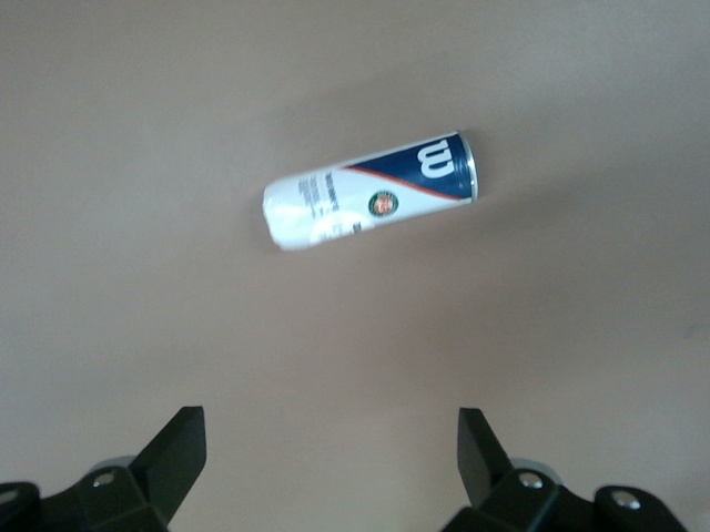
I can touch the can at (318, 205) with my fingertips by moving 2.9 cm left, 10.3 cm up and 26.5 cm forward.
